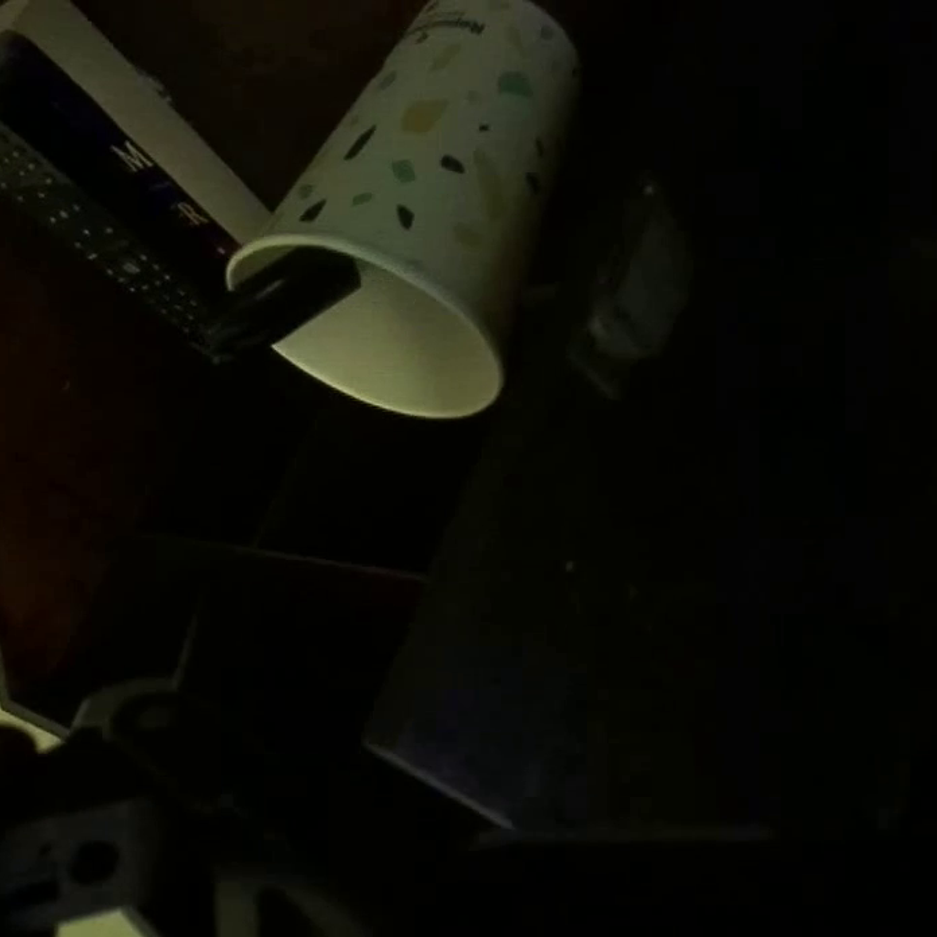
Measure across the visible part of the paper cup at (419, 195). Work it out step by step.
True span ≈ 6.9 cm
Endpoints: (309, 167), (537, 225)
Apparent span = √((537 - 309)² + (225 - 167)²) = 235 px
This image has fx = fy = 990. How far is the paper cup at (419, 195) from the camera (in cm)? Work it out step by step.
Depth = focal length × true span / apparent span = 990 × 6.9 / 235 = 29.1 cm
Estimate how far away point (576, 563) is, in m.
0.196
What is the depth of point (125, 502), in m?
0.577
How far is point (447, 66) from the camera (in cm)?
28.8
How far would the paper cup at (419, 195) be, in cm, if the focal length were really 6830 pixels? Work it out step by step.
Depth = focal length × true span / apparent span = 6830 × 6.9 / 235 = 200.5 cm
